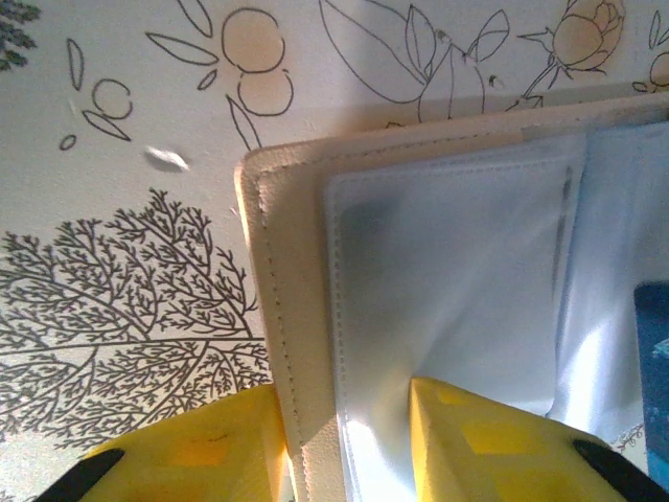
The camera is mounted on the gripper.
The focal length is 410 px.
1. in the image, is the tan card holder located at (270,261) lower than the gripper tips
no
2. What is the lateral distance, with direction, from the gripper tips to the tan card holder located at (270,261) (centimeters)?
1.4 left
